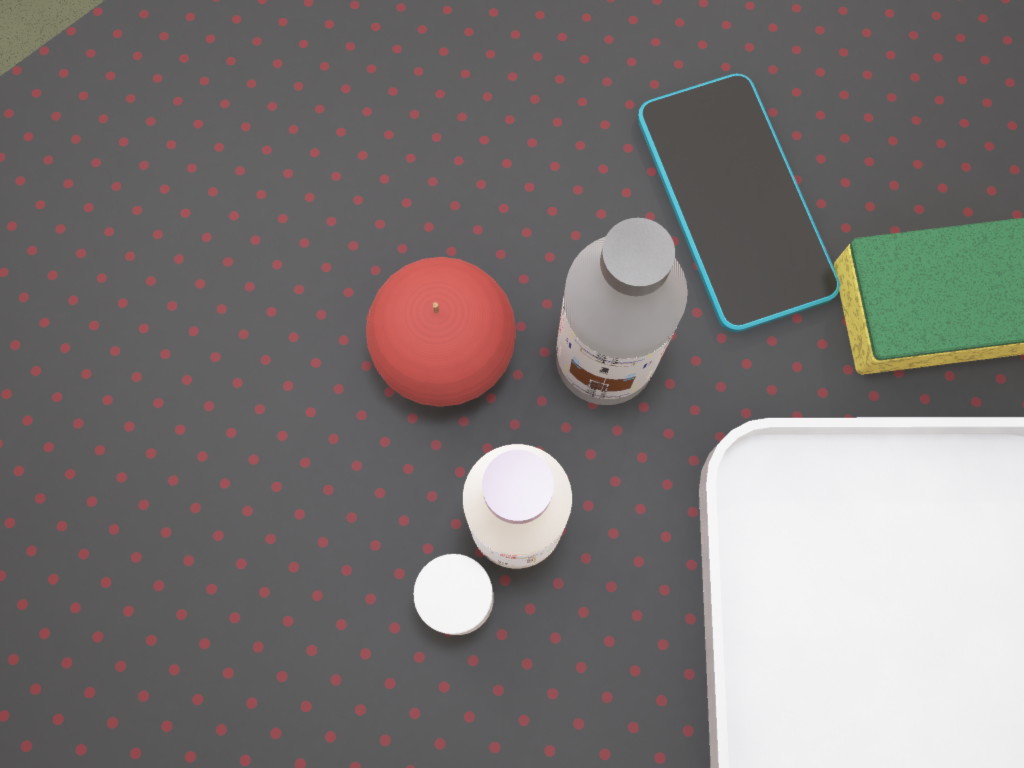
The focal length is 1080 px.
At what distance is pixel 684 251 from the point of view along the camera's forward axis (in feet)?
2.03

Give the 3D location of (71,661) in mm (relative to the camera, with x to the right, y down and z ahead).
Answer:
(-230, 145, 564)

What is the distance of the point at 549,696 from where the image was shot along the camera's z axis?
559mm

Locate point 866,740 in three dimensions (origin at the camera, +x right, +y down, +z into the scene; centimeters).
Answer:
(18.1, 18.2, 55.1)

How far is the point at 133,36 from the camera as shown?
2.137 feet

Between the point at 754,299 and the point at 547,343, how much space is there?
0.12 m

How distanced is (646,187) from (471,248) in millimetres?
108

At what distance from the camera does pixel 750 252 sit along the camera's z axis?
0.61m

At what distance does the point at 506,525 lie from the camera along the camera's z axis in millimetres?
467

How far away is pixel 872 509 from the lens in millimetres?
580

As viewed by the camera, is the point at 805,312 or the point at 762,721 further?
the point at 805,312

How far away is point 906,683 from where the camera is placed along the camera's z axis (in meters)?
0.56

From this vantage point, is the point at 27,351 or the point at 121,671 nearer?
the point at 121,671

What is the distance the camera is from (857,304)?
58.4 centimetres

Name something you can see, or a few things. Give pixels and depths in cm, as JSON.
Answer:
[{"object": "cylinder", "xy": [453, 594], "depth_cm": 53.0}, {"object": "phone", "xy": [737, 203], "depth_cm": 61.6}]

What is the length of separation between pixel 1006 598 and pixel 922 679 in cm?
6.3
